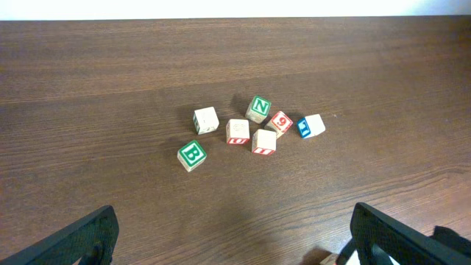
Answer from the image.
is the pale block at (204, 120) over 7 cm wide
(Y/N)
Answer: N
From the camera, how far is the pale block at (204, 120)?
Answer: Looking through the camera, the pale block at (204, 120) is about 35.8 cm away.
